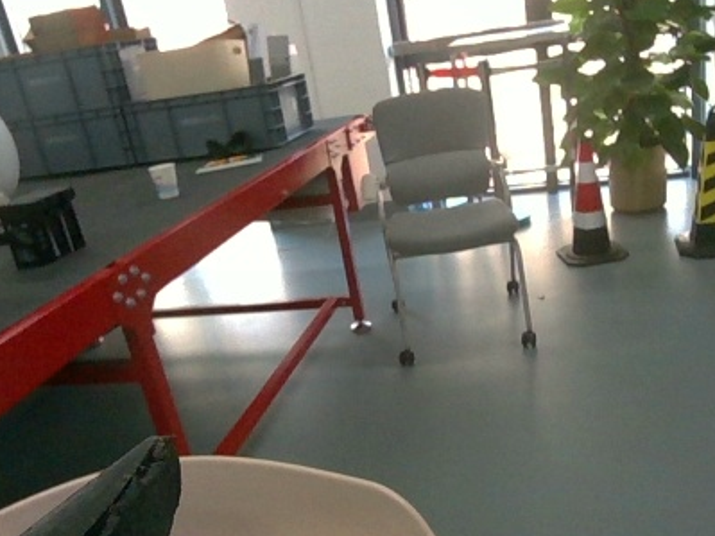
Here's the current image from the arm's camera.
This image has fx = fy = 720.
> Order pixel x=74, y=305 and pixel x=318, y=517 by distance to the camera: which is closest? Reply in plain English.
Pixel x=318, y=517, I think.
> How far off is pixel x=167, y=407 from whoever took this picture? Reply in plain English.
Estimated at 157cm.
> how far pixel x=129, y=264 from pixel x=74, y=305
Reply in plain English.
20cm or so.
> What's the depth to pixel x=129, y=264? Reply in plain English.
The depth is 149cm.
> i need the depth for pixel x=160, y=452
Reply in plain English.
About 10cm from the camera.
